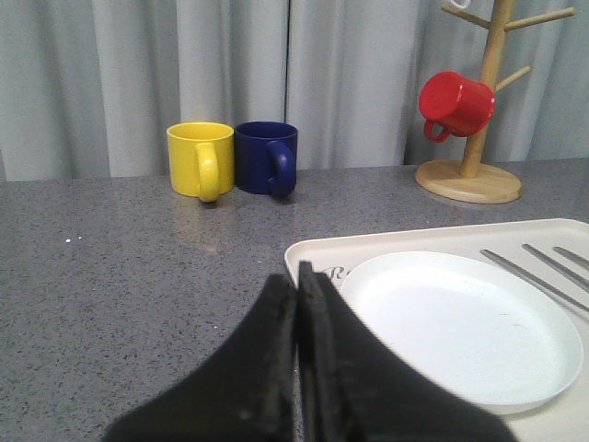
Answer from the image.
**The spot at pixel (471, 259) from the spot at pixel (291, 219), distance?
a. 347 millimetres
b. 208 millimetres**
b.

**How far away does the spot at pixel (33, 101) sit from the point where this was shot?
a. 1198 millimetres
b. 598 millimetres**
b.

**From the camera's point of view, is the spot at pixel (5, 375) more than 480 millimetres away?
a. Yes
b. No**
b.

**Tell me how far into the scene the spot at pixel (471, 259) sits, measured from the camera.
a. 129 millimetres
b. 479 millimetres
c. 248 millimetres
d. 923 millimetres**
b.

**Of the spot at pixel (383, 116) and the spot at pixel (8, 63), which is a longer way from the camera?
a. the spot at pixel (383, 116)
b. the spot at pixel (8, 63)**
a.

**Report the depth value at the spot at pixel (161, 75).
a. 1344 millimetres
b. 641 millimetres
c. 146 millimetres
d. 305 millimetres**
b.

**From where this photo was taken, how far away is the spot at pixel (291, 219)?
a. 257 millimetres
b. 550 millimetres**
b.

**In the actual world, the spot at pixel (5, 375) is how far from the spot at pixel (33, 101)?
a. 404 millimetres
b. 226 millimetres**
a.

